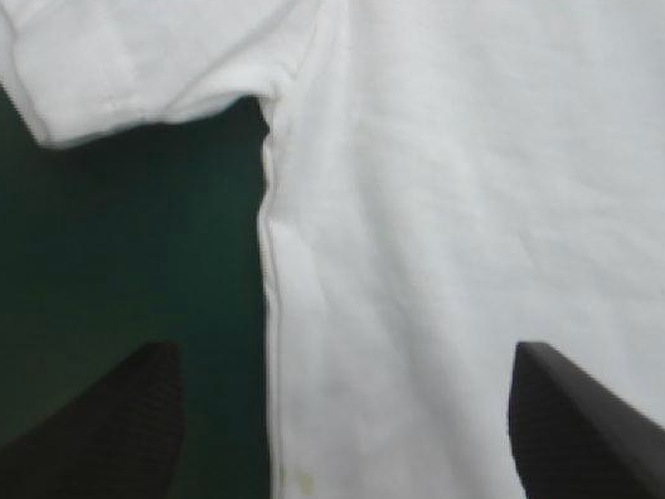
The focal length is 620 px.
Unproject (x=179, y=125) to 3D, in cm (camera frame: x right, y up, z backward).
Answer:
(-4.4, 3.6, -18.1)

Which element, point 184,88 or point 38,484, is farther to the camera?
point 184,88

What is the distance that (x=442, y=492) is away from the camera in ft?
0.543

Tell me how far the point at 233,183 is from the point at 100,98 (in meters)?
0.044

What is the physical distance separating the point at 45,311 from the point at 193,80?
77 mm

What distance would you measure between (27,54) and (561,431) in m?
0.169

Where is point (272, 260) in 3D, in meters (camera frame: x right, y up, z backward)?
(-0.017, -0.003, -0.175)

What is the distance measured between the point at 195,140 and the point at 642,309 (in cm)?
13.5

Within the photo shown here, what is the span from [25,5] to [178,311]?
3.94 inches

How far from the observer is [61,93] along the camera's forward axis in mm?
176

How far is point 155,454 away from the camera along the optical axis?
0.352ft

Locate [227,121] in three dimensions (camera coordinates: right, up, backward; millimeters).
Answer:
(-31, 37, -181)

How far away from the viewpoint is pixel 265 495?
0.568 ft

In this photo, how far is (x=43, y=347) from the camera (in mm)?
176

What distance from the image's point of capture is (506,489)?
0.546 ft

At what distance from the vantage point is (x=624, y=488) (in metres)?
0.077

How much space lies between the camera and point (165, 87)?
177 mm

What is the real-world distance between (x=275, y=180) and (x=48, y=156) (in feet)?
0.213

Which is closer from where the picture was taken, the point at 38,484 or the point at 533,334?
the point at 38,484

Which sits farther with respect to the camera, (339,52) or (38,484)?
(339,52)

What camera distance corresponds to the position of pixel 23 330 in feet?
0.577
